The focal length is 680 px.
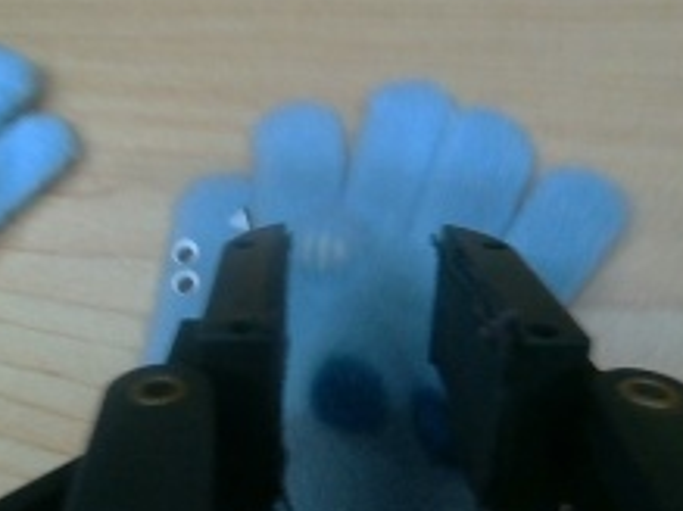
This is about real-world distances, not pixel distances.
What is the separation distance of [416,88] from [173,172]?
0.059 metres

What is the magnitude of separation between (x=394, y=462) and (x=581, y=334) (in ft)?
0.118

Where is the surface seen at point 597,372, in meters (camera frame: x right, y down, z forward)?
(0.027, 0.013, 0.075)

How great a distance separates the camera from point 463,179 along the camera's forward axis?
13.3 cm

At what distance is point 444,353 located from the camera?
98mm

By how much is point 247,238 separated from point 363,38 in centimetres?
8.6

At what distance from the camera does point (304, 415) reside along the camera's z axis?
102 mm

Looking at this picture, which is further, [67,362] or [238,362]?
[67,362]

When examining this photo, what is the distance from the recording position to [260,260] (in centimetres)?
9.3

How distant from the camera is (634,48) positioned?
0.526ft

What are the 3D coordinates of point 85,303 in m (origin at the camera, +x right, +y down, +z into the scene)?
(-0.054, 0.010, 0.140)

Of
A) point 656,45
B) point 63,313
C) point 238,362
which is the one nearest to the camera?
point 238,362

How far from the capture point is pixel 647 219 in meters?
0.141

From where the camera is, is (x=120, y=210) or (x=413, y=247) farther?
(x=120, y=210)

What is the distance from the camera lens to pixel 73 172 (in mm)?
155

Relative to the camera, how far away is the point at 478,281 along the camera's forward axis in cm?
8.7

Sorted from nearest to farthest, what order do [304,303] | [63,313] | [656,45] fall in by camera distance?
[304,303] < [63,313] < [656,45]

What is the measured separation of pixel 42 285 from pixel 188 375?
0.279ft

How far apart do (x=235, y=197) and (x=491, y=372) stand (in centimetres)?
8.5

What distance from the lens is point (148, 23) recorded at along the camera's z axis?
0.573 ft

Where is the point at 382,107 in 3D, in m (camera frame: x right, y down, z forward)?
(0.009, -0.033, 0.153)

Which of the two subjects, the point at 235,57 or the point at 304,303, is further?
the point at 235,57
